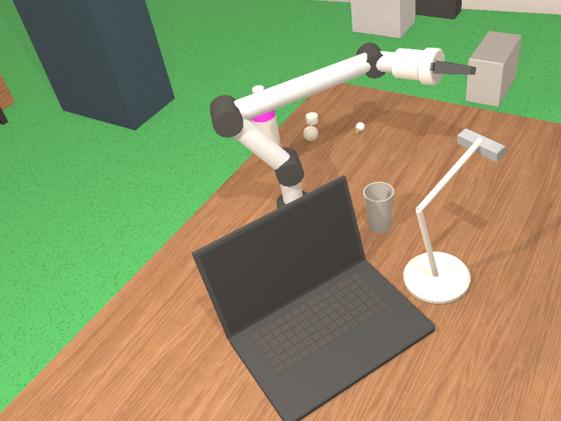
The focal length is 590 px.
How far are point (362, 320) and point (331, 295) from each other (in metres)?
0.093

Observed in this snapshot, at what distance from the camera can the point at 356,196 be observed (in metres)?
1.476

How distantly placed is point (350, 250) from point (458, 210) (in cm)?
30.8

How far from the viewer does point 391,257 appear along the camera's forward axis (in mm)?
1308

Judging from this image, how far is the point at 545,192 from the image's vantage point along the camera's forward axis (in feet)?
4.559

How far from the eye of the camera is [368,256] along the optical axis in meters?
1.320

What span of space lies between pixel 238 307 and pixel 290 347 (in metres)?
0.129

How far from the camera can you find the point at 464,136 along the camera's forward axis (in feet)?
3.625

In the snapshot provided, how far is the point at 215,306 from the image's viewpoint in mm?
1156

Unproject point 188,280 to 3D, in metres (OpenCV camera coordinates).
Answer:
(-0.208, 0.158, 1.348)

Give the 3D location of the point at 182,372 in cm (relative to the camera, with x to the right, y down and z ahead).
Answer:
(-19.2, 31.6, 116.8)

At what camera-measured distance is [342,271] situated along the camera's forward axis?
1.280 metres

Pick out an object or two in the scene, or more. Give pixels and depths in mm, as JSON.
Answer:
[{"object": "ball", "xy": [310, 133], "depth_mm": 1650}, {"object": "cup", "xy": [379, 209], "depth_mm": 1308}, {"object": "laptop", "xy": [306, 301], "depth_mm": 1236}]

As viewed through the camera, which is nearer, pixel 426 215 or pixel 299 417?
pixel 299 417

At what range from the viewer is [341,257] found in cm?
126.4

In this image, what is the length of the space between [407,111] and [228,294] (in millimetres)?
865

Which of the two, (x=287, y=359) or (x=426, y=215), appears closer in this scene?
(x=287, y=359)

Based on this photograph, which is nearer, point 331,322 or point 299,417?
point 299,417
